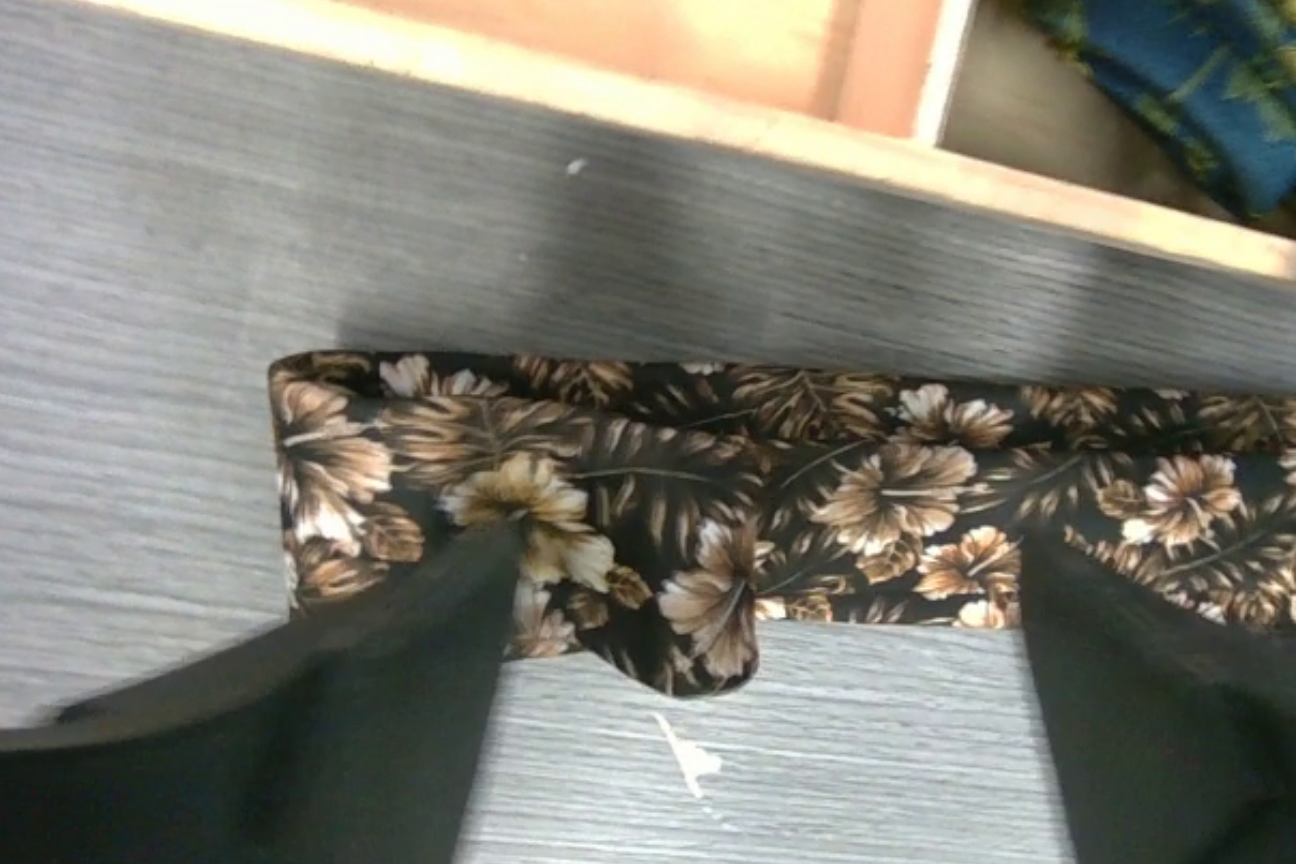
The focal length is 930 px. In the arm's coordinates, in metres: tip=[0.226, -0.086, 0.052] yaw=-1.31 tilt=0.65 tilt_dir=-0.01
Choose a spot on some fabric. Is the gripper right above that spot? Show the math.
Fabric: at (739, 494)
Spot straight below the gripper: (764, 545)
Offset right in the picture ≈ -0.005 m
Offset up in the picture ≈ 0.011 m
Picture right, in the arm's axes = (cos(yaw), sin(yaw)) = (cos(-1.31), sin(-1.31)) = (0.258, -0.966)
Picture up, in the arm's axes = (-sin(yaw), cos(yaw)) = (0.966, 0.258)
Move = offset right · picture right + offset up · picture up = -0.005 · (0.258, -0.966) + 0.011 · (0.966, 0.258) = (0.009, 0.008) m
Target = tip + move = (0.226, -0.086) + (0.009, 0.008) = (0.235, -0.078) m
Length of the move = √(0.009² + 0.008²) = 0.012 m
Lined up (within 0.02 m)? 0.012 < 0.02, so yes
